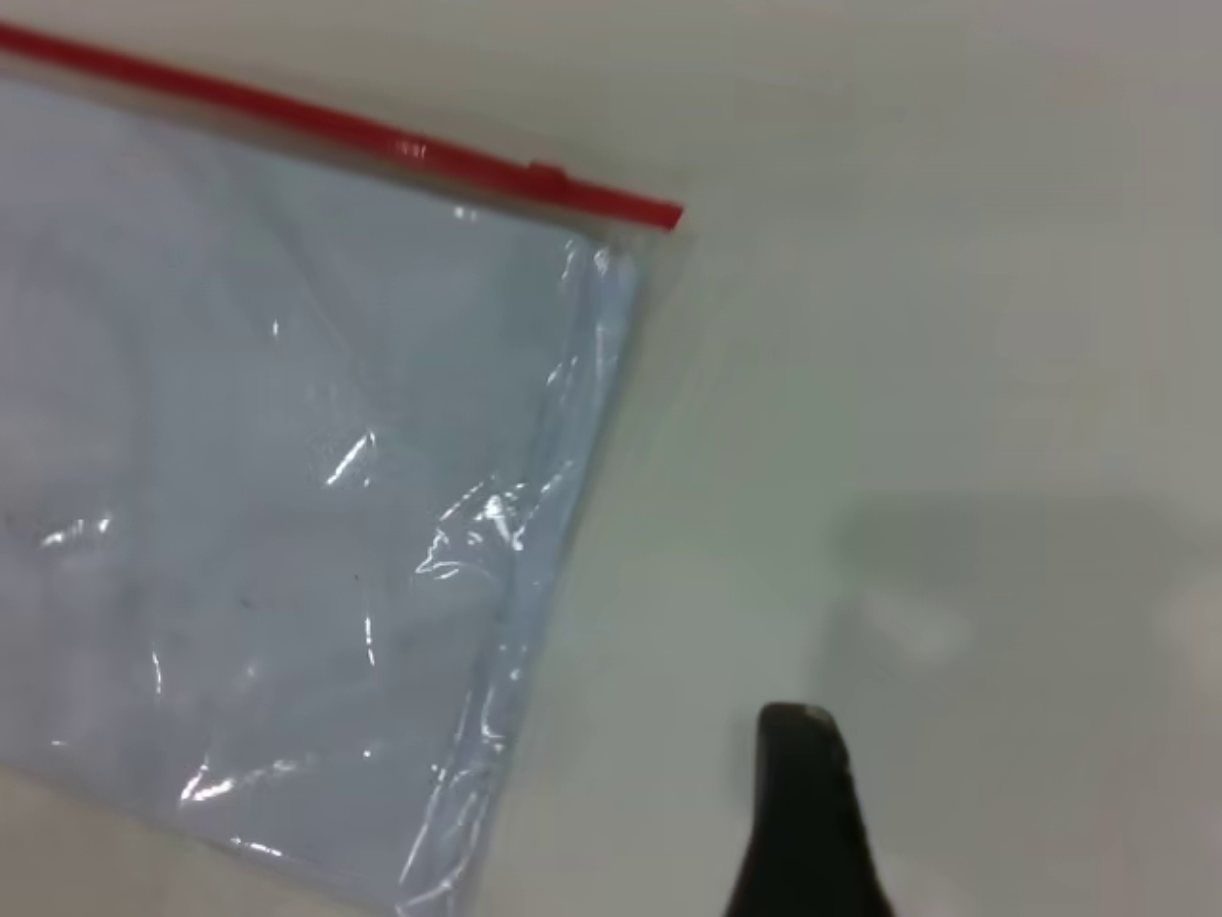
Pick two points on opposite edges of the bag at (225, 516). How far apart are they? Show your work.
Actual size ≈ 23.4 cm
Edges: (138, 815), (343, 114)
Size in the image = sqrt((343 - 138)^2 + (815 - 114)^2) = 730 px
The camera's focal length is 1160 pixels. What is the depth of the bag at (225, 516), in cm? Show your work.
Distance = focal length * actual size / size in the image = 1160 * 23.4 / 730 = 37.2 cm
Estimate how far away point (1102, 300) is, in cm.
34.1
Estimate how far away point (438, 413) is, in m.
0.368
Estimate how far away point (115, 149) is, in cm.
39.7
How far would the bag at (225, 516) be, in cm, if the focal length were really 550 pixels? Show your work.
Distance = focal length * actual size / size in the image = 550 * 23.4 / 730 = 17.6 cm
